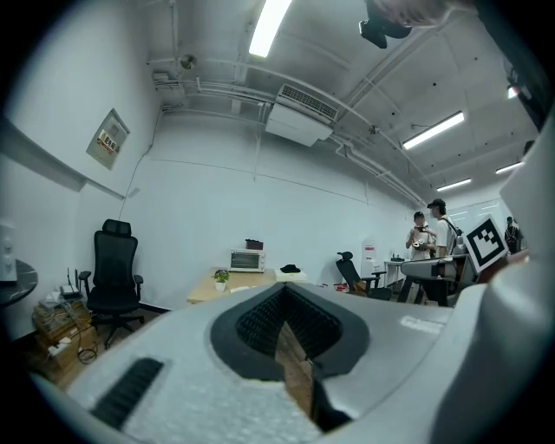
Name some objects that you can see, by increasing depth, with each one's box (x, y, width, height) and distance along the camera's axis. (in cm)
green potted plant: [212, 270, 17, 22]; 80.2 cm
white toaster oven: [229, 249, 36, 23]; 141.4 cm
white air conditioner: [265, 84, 71, 63]; 153.6 cm
black office chair: [336, 251, 55, 49]; 187.0 cm

